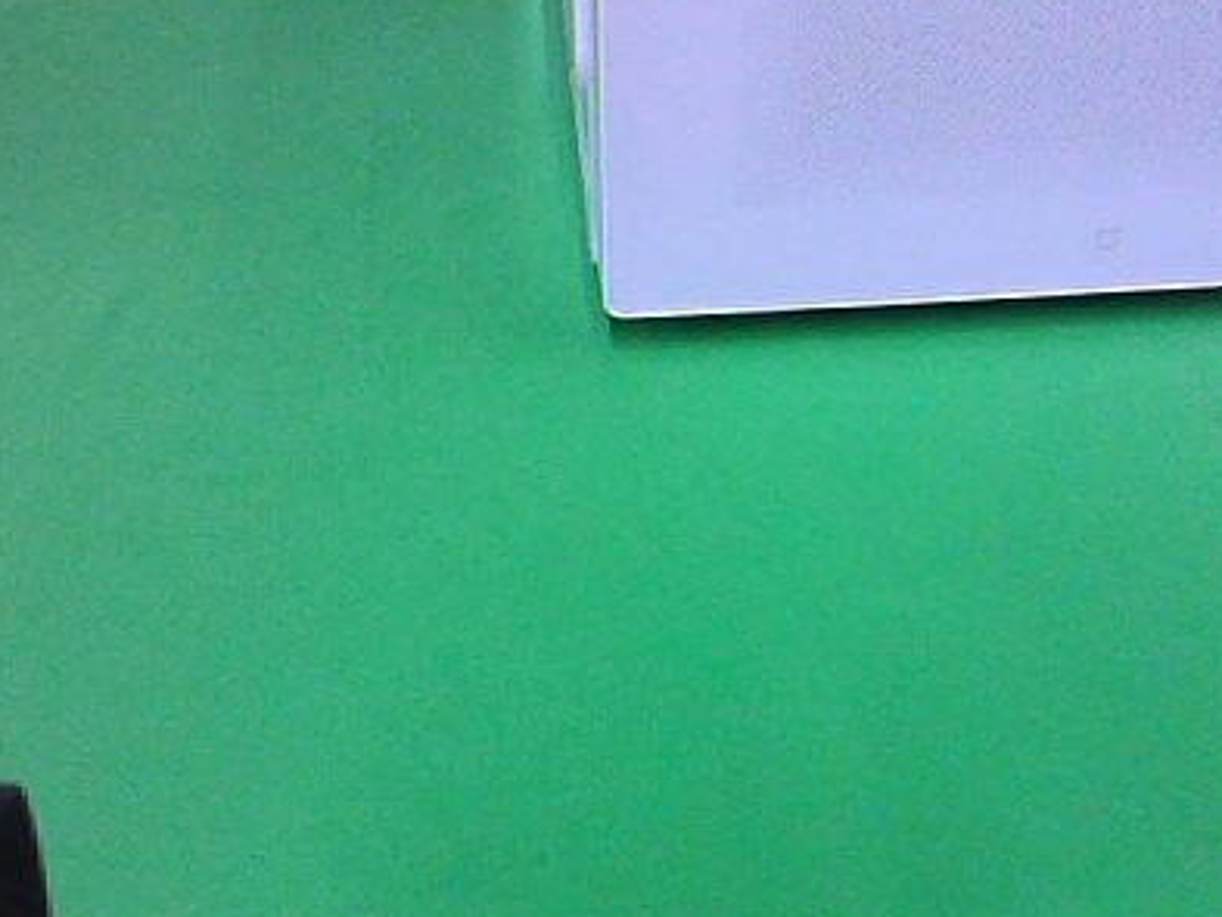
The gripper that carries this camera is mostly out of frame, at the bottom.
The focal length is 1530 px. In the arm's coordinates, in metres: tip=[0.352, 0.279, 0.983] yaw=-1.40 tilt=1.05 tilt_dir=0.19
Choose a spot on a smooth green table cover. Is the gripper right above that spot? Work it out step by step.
Smooth green table cover: pixel (673, 772)
Spot straight below the gripper: below the image
Error right in the image ≈ 0.005 m
Error up in the image ≈ 0.158 m
Image right, in the arm's axes = (cos(yaw), sin(yaw)) = (cos(-1.40), sin(-1.40)) = (0.170, -0.985)
Image up, in the arm's axes = (-sin(yaw), cos(yaw)) = (0.985, 0.170)
Move = error right × image right + error up × image up = 0.005 × (0.170, -0.985) + 0.158 × (0.985, 0.170) = (0.156, 0.022) m
Target = tip + move = (0.352, 0.279) + (0.156, 0.022) = (0.508, 0.301) m
Distance to move = √(0.156² + 0.022²) = 0.158 m
Lined up (within 0.02 m)? 0.158 ≥ 0.02, so no
